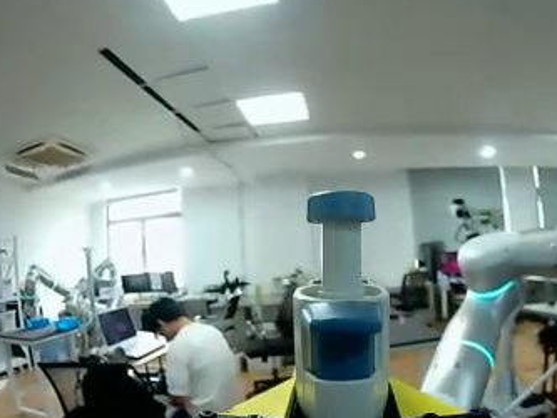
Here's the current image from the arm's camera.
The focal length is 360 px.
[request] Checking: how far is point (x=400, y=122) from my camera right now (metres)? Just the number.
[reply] 3.73
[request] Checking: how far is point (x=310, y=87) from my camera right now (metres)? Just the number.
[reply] 2.93
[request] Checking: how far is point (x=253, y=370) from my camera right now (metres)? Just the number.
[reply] 3.61
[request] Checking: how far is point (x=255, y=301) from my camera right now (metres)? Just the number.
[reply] 4.27
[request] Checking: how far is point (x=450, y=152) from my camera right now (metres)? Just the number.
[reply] 4.41
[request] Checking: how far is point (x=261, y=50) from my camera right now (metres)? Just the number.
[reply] 2.31
